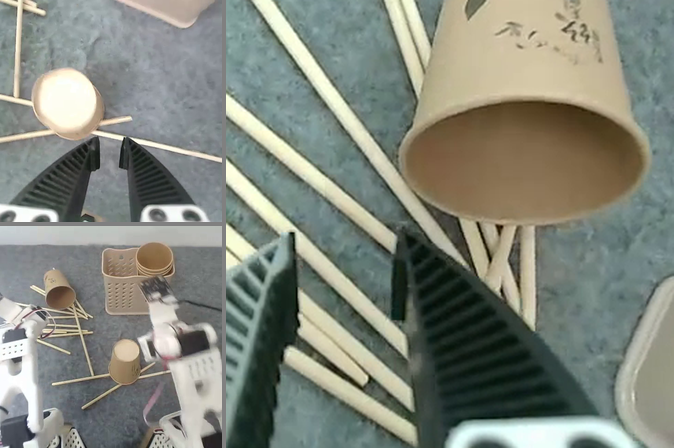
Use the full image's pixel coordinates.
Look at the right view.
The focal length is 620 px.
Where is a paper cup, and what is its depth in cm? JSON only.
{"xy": [520, 76], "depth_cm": 16.3}
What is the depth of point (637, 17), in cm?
28.6
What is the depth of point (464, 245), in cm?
23.0
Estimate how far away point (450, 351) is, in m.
0.099
